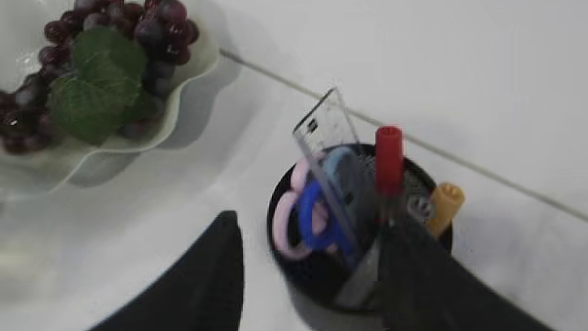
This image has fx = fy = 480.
Prompt: Determine if the red-capped glue stick at pixel (387, 159) is positioned left of the end effector.
Response: no

